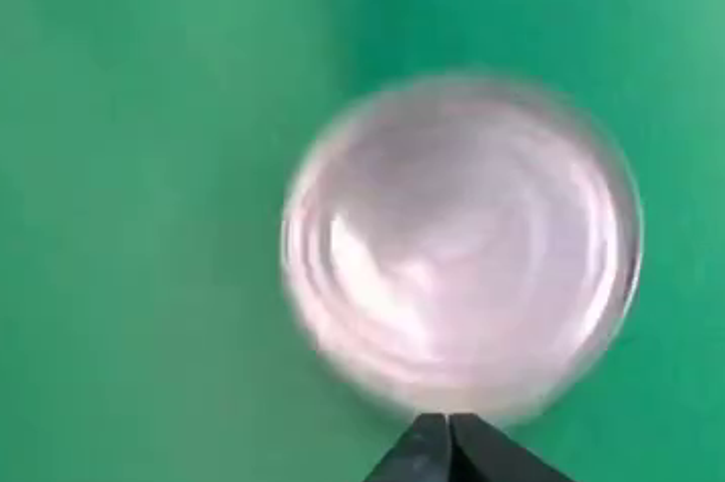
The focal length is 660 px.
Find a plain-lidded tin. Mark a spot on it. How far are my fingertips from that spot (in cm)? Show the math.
Where the fingertips would meet: at (455, 440), depth ≈ 10.9 cm
Plain-lidded tin: at (464, 215), depth ≈ 19.7 cm
Forward = object depth - fingertip depth = 19.7 - 10.9 = 8.8 cm
Right of the fingertips ≈ 1.1 cm
Down from the fingertips ≈ -5.2 cm
Straight-line distance = √(forward² + right² + down²) = √(8.8² + 1.1² + (-5.2)²) = 10.3 cm
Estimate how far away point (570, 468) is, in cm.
17.2
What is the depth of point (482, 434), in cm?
9.6
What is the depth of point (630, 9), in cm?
22.0
